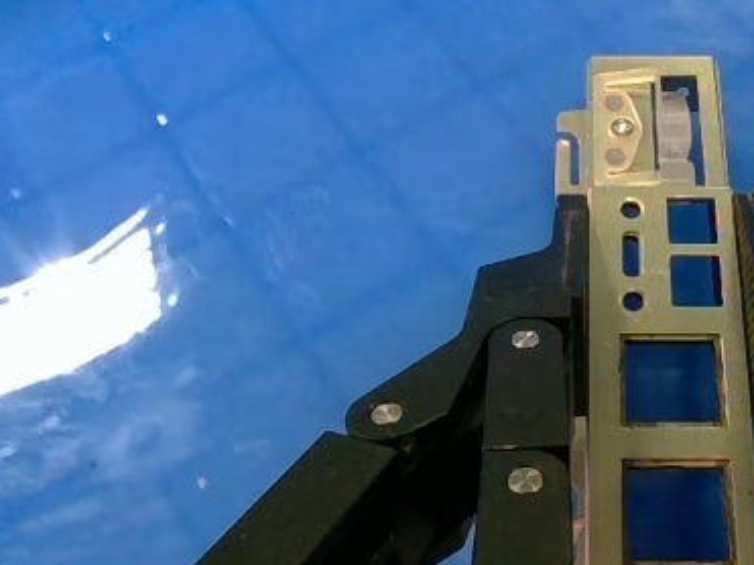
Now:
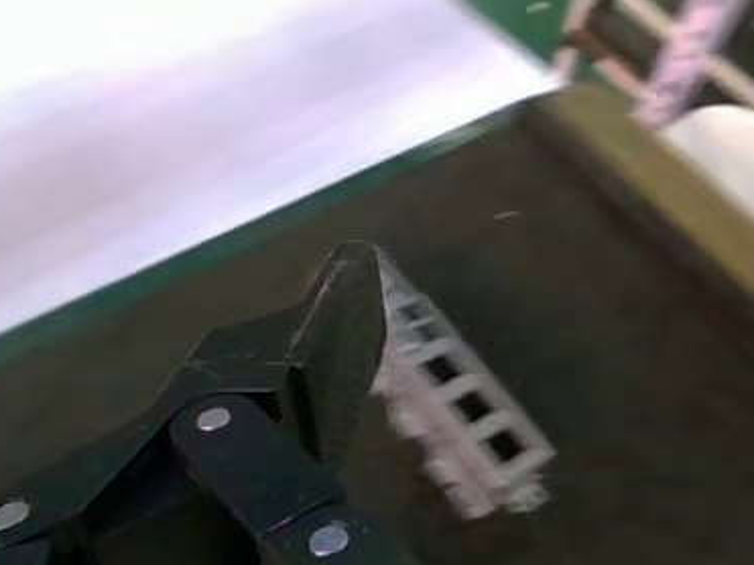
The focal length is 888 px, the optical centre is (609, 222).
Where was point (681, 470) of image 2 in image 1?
out of view
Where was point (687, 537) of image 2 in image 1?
out of view
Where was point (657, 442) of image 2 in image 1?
out of view
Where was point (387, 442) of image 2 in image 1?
out of view
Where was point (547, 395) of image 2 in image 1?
out of view
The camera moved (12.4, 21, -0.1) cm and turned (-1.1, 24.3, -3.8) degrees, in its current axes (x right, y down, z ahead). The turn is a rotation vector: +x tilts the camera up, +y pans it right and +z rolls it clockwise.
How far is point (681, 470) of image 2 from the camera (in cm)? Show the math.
Same point in image 1: out of view, so can't triangulate
Estimated depth ≈ 42.1 cm
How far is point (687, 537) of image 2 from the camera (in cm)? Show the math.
Same point in image 1: out of view, so can't triangulate
Estimated depth ≈ 40.2 cm
